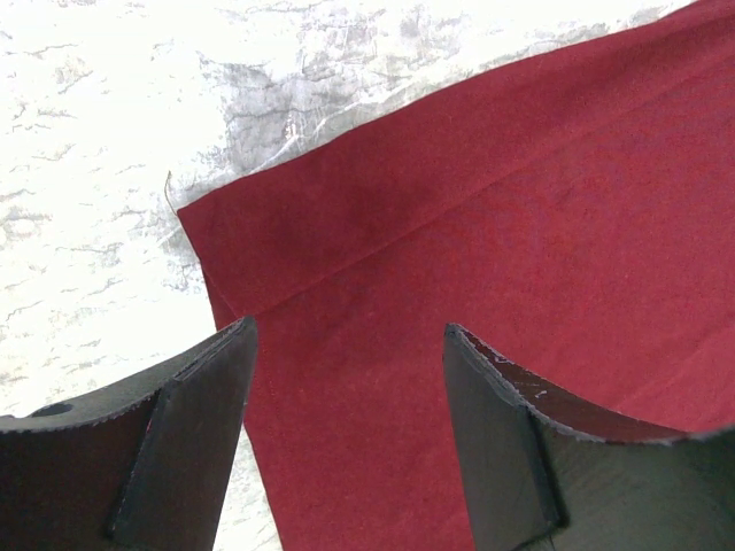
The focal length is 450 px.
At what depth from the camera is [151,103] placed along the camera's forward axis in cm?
19.0

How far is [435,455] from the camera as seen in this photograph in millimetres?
280

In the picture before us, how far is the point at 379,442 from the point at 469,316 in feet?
0.303

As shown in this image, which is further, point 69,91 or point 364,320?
point 364,320

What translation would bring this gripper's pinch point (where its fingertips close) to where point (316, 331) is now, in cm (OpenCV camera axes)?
(-2.0, 1.0, 8.5)

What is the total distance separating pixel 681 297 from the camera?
0.286m

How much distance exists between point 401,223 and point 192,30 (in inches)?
4.80

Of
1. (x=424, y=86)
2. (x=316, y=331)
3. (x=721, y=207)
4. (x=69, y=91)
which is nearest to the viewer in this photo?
(x=69, y=91)

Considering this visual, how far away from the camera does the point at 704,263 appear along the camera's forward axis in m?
0.283

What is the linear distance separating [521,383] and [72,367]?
0.212m

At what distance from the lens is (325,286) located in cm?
22.9

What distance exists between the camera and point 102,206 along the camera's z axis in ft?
0.644

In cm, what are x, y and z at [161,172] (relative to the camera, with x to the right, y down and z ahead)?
(-9.1, -4.7, 19.9)

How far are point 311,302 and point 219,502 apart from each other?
123mm

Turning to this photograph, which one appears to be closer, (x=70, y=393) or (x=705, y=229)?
(x=70, y=393)

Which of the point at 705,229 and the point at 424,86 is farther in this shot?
the point at 705,229

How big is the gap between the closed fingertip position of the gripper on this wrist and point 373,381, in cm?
11.1

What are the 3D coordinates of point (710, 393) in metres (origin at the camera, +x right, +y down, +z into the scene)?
(0.249, 0.083, 0.321)

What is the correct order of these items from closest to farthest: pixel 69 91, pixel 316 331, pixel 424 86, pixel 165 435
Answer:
1. pixel 165 435
2. pixel 69 91
3. pixel 424 86
4. pixel 316 331

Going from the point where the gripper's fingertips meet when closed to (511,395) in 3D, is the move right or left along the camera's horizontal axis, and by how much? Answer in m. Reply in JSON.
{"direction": "right", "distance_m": 0.034}

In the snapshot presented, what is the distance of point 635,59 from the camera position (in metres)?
0.221

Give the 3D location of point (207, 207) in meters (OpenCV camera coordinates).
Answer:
(-0.068, -0.030, 0.192)

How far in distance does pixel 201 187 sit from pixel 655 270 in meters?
0.265

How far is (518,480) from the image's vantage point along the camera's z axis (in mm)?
76

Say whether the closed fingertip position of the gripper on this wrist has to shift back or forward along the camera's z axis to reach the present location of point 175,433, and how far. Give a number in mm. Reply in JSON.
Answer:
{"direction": "back", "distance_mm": 61}

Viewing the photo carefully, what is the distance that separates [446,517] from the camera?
0.300 metres
